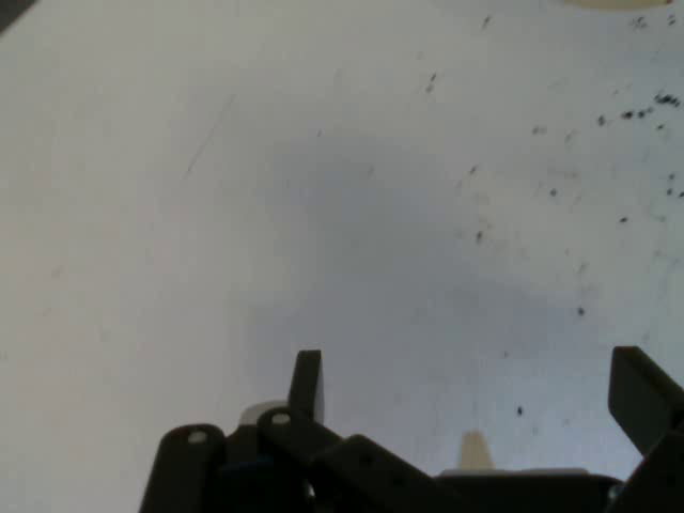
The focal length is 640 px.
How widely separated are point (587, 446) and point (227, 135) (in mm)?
227

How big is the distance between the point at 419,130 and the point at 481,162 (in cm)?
3.6

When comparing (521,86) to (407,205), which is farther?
(521,86)

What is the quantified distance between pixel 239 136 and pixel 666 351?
8.99 inches

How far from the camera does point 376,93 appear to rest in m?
0.35

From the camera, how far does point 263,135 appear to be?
1.116 feet

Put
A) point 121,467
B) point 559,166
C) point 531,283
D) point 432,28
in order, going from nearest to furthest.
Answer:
point 121,467 < point 531,283 < point 559,166 < point 432,28

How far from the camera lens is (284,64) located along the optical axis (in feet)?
1.18

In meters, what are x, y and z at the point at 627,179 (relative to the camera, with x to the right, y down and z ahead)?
(0.141, -0.039, 0.320)

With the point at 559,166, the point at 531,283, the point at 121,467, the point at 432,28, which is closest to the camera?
the point at 121,467

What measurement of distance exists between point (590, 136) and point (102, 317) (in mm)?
256

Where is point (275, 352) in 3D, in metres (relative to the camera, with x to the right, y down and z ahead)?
(-0.030, 0.043, 0.293)

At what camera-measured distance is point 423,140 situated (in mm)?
334

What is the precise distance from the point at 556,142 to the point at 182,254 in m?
0.20

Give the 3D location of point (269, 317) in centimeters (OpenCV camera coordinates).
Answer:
(-3.3, 2.8, 29.9)

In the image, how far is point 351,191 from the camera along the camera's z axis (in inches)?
12.77

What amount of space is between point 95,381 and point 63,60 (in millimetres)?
187

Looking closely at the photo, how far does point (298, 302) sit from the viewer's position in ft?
0.99

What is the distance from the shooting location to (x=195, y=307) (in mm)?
302

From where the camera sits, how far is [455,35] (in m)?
0.36

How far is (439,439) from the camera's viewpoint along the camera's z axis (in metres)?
0.27

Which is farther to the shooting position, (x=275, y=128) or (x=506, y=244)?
(x=275, y=128)

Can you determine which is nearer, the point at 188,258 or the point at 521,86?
the point at 188,258
